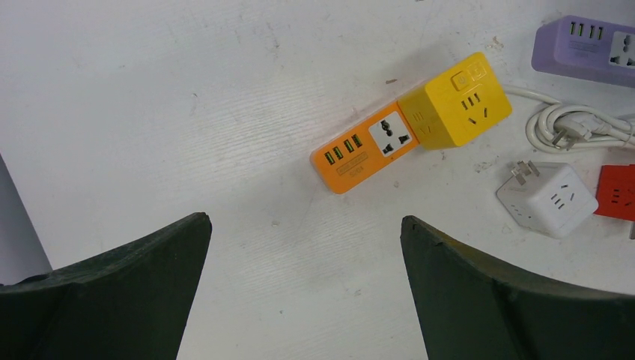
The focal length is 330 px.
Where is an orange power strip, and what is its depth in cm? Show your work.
Location: (371, 145)
Endpoints: (321, 177), (407, 123)
Size in pixels = √((407 - 321)² + (177 - 123)²) = 102 px
Actual size ≈ 10.0 cm
Depth = focal length × actual size / size in pixels = 330 × 10.0 / 102 = 32.4 cm
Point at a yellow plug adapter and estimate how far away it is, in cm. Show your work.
Location: (453, 108)
Endpoints: (438, 76), (474, 137)
Size in pixels = √((474 - 438)² + (137 - 76)²) = 71 px
Actual size ≈ 5.8 cm
Depth = focal length × actual size / size in pixels = 330 × 5.8 / 71 = 27.0 cm
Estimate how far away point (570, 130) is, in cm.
33.7
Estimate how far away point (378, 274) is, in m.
0.360
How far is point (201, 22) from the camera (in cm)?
32.0
